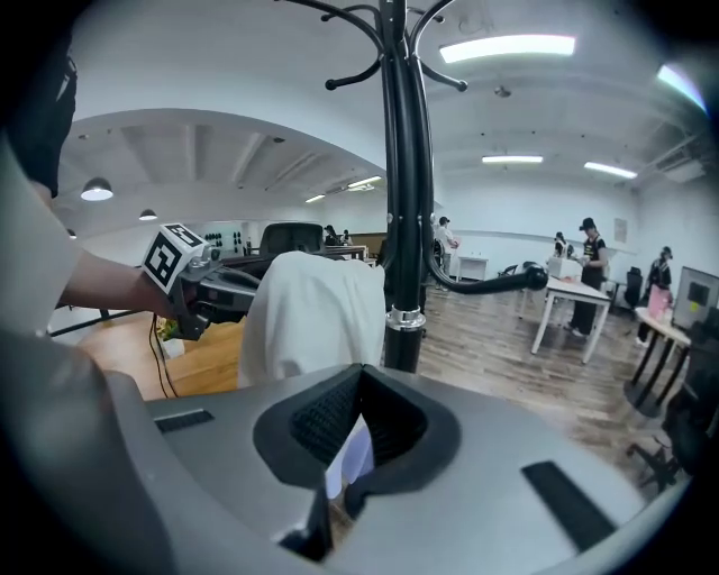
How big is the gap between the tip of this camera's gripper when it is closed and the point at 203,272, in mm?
241

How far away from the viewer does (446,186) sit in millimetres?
4188

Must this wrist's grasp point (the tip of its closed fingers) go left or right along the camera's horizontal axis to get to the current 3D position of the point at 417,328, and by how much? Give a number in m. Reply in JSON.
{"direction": "right", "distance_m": 0.077}

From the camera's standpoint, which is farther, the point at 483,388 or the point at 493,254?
the point at 493,254

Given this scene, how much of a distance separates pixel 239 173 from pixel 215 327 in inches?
231.24

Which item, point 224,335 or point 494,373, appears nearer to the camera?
point 224,335

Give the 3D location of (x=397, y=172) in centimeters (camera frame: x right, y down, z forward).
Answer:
(3.9, -12.5, 16.4)

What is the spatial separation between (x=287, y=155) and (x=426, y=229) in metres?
5.184

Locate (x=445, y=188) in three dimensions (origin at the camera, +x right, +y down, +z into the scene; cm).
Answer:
(241.4, -282.1, 421.3)

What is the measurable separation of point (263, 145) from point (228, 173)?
82.28 inches

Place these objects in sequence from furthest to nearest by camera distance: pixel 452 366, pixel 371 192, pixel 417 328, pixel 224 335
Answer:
pixel 371 192
pixel 452 366
pixel 224 335
pixel 417 328

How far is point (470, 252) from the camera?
424.4cm

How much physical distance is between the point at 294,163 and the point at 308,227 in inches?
187.80

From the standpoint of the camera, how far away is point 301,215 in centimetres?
561.3

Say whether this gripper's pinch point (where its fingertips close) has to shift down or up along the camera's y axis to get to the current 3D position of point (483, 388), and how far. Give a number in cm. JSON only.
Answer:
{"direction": "down", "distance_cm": 76.7}

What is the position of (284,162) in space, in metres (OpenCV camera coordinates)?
(-2.165, -3.474, 3.906)

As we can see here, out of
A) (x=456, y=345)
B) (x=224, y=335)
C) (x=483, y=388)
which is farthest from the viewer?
(x=456, y=345)

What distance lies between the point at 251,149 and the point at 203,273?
16.400 ft

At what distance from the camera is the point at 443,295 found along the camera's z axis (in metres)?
3.289

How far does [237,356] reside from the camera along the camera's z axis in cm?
43.6

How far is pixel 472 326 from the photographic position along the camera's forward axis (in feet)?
6.687

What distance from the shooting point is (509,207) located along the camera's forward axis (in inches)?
128.21

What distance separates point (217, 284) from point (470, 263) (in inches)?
207.55

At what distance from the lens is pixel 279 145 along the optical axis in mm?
3095

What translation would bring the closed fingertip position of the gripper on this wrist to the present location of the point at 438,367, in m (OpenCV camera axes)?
(0.700, 0.690, 1.259)

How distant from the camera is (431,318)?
234.9 cm

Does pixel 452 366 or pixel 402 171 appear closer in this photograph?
pixel 402 171
